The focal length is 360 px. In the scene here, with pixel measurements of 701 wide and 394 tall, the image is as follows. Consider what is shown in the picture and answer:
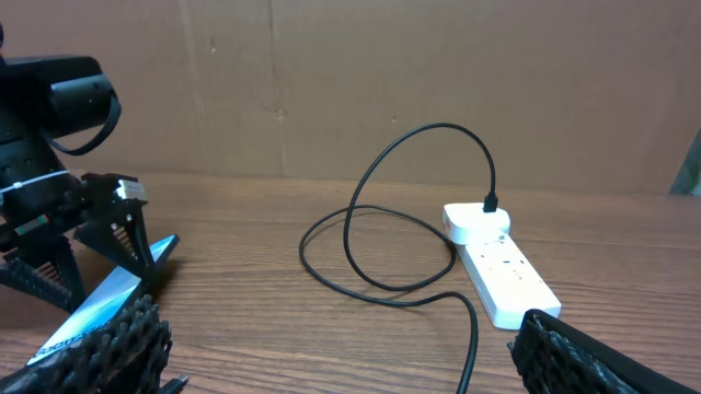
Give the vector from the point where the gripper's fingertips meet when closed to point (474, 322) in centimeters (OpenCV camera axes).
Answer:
(11.1, 7.6, 21.3)

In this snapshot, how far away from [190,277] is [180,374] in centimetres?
12.8

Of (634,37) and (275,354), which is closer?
(275,354)

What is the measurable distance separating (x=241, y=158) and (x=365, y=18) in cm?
31.3

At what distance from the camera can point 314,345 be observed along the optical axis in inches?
12.13

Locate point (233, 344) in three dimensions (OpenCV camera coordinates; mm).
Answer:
(-99, 130, 310)

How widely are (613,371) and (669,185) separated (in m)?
0.69

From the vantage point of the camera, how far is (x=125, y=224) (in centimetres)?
32.3

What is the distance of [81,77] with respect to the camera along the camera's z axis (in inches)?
12.61

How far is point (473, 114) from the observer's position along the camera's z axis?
1.830ft

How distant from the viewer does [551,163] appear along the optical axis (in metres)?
0.58

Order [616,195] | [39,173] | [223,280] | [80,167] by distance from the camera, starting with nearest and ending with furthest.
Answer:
[39,173]
[223,280]
[616,195]
[80,167]

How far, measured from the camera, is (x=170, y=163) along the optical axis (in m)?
0.66

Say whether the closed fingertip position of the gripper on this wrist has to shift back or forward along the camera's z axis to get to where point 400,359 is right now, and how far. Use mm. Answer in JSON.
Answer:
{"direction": "forward", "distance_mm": 200}

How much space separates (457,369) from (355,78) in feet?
1.40

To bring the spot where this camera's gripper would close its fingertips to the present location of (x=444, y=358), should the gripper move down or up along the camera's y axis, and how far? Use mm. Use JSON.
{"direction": "down", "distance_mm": 102}

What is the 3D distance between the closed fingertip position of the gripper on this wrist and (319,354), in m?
0.23

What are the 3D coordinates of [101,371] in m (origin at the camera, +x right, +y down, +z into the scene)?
(-0.051, 0.037, 0.073)

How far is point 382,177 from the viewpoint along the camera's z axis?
0.62 meters

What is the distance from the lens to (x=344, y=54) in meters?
0.54

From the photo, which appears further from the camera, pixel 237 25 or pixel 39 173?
pixel 237 25

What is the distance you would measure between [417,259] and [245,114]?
379 mm

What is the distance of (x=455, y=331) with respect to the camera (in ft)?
1.05

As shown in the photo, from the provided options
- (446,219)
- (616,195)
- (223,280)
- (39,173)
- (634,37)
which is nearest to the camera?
(39,173)

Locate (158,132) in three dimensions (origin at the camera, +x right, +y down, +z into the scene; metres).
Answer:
(-0.340, -0.112, 0.637)

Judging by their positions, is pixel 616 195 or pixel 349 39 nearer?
pixel 349 39

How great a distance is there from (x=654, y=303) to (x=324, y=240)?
35.4cm
